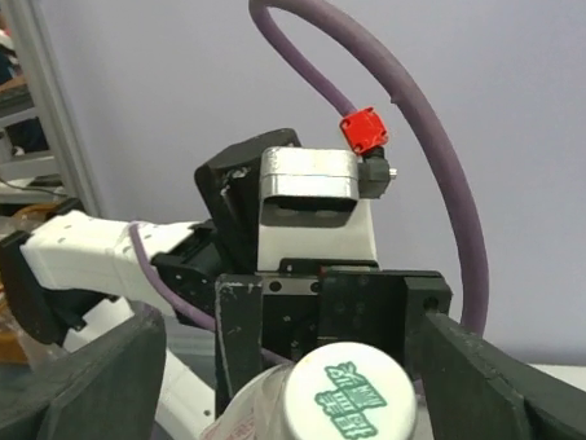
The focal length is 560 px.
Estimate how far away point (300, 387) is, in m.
0.119
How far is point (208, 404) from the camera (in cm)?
56.8
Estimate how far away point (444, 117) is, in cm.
62.1
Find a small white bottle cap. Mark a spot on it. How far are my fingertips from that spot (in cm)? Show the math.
Where the fingertips would meet: at (290, 322), depth ≈ 14.9 cm
Small white bottle cap: at (349, 401), depth ≈ 11.7 cm
Ahead = object depth − fingertip depth = 11.7 − 14.9 = -3.2 cm
Right of the fingertips ≈ 1.3 cm
Down from the fingertips ≈ 1.3 cm
Distance = √(ahead² + right² + down²) = √((-3.2)² + 1.3² + 1.3²) = 3.7 cm
